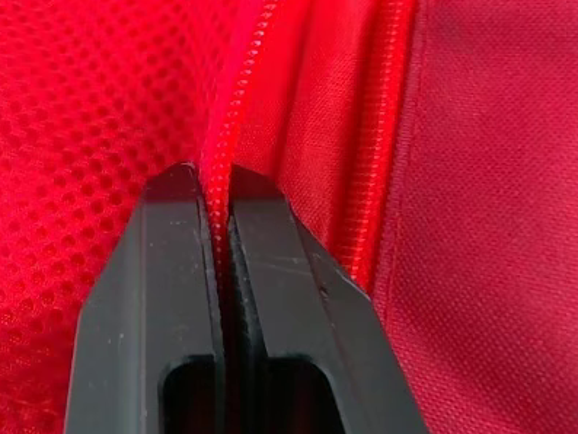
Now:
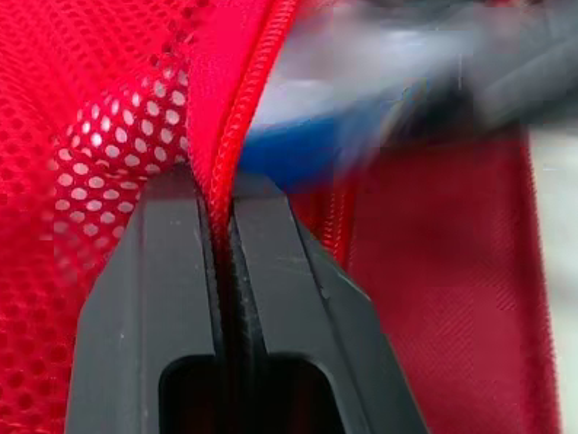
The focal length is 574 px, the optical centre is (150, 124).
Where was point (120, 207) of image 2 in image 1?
moved
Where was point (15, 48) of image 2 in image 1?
moved
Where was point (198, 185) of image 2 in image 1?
on the gripper
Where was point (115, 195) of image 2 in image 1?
moved
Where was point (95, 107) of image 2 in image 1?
moved
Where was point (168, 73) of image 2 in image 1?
moved
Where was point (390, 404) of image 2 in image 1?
on the gripper
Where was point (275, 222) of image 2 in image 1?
on the gripper
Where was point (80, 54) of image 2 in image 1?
moved
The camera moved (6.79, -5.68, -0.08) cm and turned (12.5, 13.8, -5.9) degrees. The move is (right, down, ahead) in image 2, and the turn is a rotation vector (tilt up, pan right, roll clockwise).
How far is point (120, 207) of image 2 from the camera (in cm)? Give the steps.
Match in image 1: it moved, so can't triangulate
Depth by eye ≈ 10.9 cm
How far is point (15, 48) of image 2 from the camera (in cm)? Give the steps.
Match in image 1: it moved, so can't triangulate
Depth by eye ≈ 13.6 cm
